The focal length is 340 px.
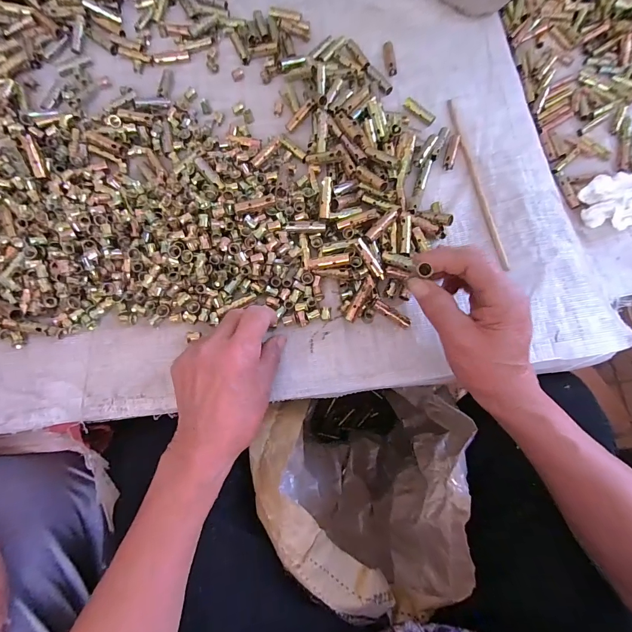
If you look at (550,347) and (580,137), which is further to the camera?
(580,137)

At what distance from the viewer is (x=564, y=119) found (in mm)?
411

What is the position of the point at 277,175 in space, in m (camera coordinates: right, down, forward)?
(-0.040, -0.146, 0.356)

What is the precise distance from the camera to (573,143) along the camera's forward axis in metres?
0.401

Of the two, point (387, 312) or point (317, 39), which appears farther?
point (317, 39)

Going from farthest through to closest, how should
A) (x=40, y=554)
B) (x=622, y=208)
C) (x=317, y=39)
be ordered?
(x=317, y=39) → (x=622, y=208) → (x=40, y=554)

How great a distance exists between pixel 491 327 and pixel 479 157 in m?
0.245

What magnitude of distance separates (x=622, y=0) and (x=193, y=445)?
696mm

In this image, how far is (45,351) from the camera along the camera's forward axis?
1.039ft

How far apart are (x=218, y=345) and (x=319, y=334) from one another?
10.3 cm

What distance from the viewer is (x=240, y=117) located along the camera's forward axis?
0.402m

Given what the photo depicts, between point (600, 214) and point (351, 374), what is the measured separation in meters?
0.325

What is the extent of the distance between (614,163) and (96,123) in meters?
0.591

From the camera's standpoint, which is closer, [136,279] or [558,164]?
[136,279]

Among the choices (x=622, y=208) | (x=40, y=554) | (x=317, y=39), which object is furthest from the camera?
(x=317, y=39)

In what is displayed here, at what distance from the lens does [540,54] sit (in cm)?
43.9

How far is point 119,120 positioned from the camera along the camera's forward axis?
0.377 metres

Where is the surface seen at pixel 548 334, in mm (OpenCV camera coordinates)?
(222, 18, 327)

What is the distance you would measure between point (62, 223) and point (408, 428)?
48.5cm

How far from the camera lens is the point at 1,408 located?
30.2 centimetres

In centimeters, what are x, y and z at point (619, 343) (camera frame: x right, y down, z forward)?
(30.1, 2.7, 33.9)

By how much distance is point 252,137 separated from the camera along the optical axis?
39.0cm

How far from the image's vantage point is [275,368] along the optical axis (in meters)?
0.304
